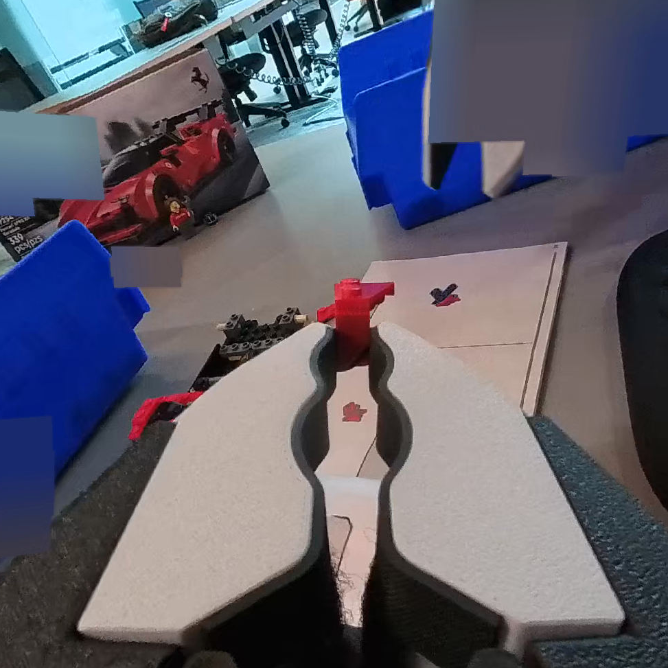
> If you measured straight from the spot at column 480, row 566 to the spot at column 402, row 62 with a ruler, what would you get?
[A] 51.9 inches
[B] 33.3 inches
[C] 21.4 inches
[C]
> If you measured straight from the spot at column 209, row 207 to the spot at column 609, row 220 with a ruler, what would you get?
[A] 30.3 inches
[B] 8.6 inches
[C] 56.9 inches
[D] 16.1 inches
[D]
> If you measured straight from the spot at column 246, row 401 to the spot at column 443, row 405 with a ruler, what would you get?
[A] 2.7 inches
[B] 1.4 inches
[B]
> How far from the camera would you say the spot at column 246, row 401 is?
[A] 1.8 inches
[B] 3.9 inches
[B]
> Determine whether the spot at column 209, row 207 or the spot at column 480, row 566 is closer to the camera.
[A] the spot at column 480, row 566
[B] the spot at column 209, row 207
[A]
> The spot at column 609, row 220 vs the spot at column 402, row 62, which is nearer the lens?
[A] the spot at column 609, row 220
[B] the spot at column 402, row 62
[A]
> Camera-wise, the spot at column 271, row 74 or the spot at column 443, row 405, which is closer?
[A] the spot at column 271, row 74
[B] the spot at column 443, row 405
[B]
